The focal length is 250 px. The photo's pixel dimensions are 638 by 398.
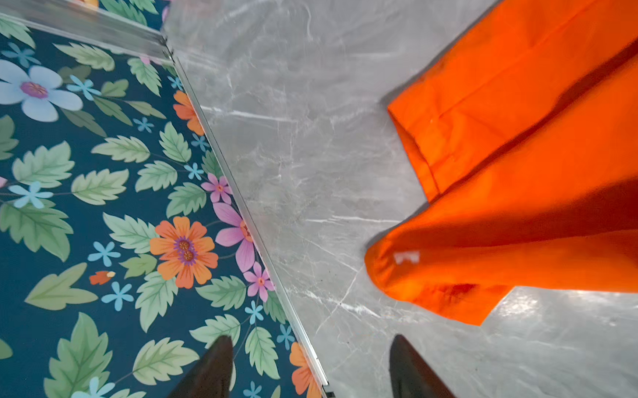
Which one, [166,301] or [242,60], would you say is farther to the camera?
[242,60]

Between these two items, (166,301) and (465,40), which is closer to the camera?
(465,40)

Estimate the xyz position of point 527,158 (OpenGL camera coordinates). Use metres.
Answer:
(0.151, 0.027, -0.185)

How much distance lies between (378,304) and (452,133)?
0.586 feet

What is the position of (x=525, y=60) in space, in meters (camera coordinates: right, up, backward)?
(0.145, 0.091, -0.182)

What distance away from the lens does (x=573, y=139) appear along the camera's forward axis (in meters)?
0.170

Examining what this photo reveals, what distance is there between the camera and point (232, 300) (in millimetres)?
373

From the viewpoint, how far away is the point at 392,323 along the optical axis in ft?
0.872

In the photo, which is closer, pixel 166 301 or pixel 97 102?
pixel 166 301

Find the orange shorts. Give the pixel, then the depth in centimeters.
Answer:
(546, 177), 18.1 centimeters

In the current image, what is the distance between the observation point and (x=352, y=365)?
30.4cm

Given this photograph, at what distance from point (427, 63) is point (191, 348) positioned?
39.9 centimetres

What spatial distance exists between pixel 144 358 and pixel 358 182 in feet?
1.013

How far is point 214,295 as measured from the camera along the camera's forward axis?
360 mm

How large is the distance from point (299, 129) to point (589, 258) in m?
0.264

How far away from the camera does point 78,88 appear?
36.5 cm

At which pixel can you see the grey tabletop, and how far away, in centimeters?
[317, 139], 28.9 centimeters

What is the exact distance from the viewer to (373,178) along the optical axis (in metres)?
0.258

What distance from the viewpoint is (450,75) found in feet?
0.653
